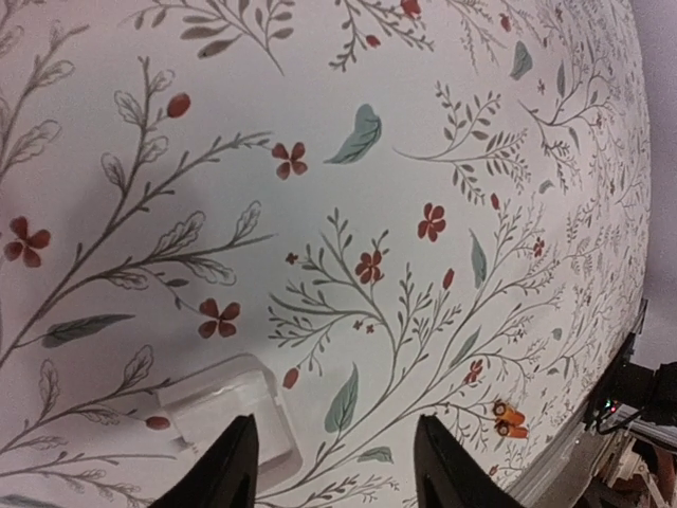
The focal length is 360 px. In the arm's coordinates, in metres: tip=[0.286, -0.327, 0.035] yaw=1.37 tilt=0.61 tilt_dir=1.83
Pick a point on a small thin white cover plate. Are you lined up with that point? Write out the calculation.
Small thin white cover plate: at (224, 406)
Where the gripper would land if lowered straight down: (283, 381)
Gap right in the picture ≈ -0.023 m
Gap up in the picture ≈ -0.005 m
Picture right, in the arm's axes = (cos(yaw), sin(yaw)) = (cos(1.37), sin(1.37)) = (0.199, 0.980)
Picture up, in the arm's axes = (-sin(yaw), cos(yaw)) = (-0.980, 0.199)
Move = gap right · picture right + gap up · picture up = -0.023 · (0.199, 0.980) + (-0.005) · (-0.980, 0.199) = (0.000, -0.024) m
Goal = tip + move = (0.286, -0.327) + (0.000, -0.024) = (0.286, -0.351) m
Length of the move = √(0.000² + (-0.024)²) = 0.024 m
Lined up (within 0.02 m)? 0.024 ≥ 0.02, so no
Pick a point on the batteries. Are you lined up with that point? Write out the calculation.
Batteries: at (508, 418)
Where the gripper would land if lowered straight down: (283, 381)
Gap right in the picture ≈ 0.163 m
Gap up in the picture ≈ -0.087 m
Picture right, in the arm's axes = (cos(yaw), sin(yaw)) = (cos(1.37), sin(1.37)) = (0.199, 0.980)
Picture up, in the arm's axes = (-sin(yaw), cos(yaw)) = (-0.980, 0.199)
Move = gap right · picture right + gap up · picture up = 0.163 · (0.199, 0.980) + (-0.087) · (-0.980, 0.199) = (0.118, 0.142) m
Goal = tip + move = (0.286, -0.327) + (0.118, 0.142) = (0.404, -0.185) m
Length of the move = √(0.118² + 0.142²) = 0.185 m
Lined up (within 0.02 m)? 0.185 ≥ 0.02, so no
